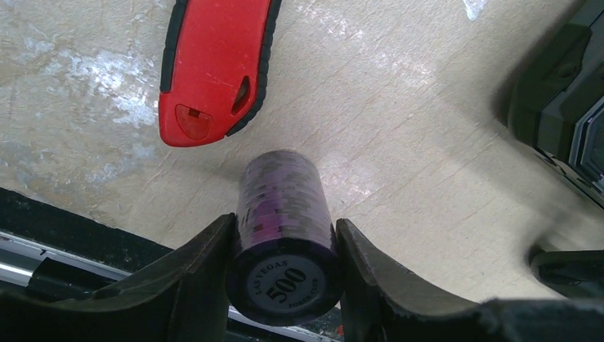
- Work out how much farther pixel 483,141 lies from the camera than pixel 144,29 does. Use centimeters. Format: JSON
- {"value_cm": 4.4}
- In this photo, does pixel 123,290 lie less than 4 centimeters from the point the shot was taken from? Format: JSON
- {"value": false}
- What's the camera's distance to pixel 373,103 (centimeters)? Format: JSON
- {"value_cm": 16.5}
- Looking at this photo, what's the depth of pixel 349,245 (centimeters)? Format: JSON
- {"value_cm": 11.0}
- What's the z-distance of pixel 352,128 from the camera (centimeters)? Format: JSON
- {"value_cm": 16.9}
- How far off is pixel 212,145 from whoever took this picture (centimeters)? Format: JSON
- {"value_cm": 16.4}
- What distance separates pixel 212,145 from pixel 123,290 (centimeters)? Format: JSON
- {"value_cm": 9.8}
